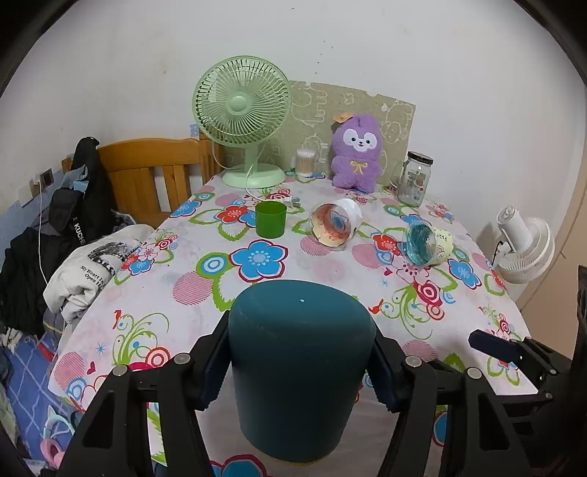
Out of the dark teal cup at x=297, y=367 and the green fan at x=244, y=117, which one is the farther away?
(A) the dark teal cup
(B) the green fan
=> B
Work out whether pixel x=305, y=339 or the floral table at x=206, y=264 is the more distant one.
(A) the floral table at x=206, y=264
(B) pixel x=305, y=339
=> A
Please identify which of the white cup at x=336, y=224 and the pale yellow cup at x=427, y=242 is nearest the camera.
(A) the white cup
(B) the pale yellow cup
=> B
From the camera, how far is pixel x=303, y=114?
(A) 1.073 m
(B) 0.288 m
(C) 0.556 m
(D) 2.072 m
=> C
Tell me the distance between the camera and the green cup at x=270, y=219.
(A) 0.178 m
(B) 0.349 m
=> B
